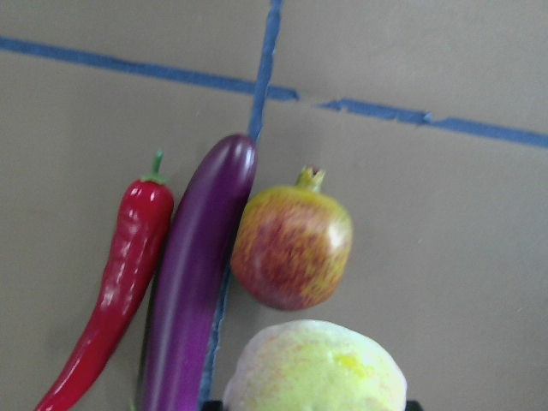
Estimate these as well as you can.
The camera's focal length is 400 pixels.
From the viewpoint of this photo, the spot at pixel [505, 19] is 29.5 centimetres away.
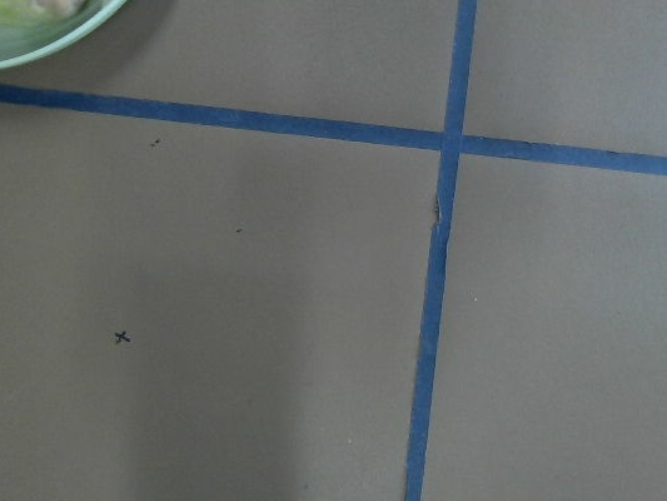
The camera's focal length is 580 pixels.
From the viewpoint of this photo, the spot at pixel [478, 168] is 31.3 centimetres away.
